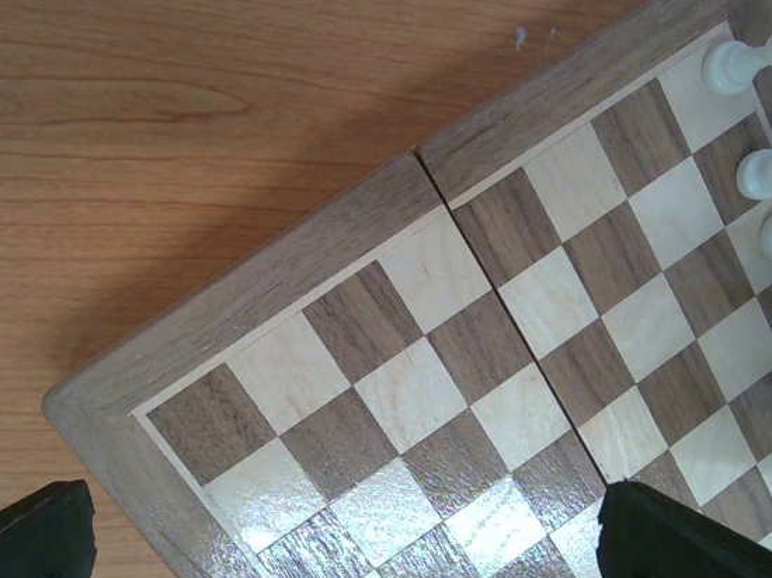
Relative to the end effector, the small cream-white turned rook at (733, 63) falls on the right.
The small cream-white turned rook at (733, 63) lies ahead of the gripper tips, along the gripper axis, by one hundred thirty-eight millimetres.
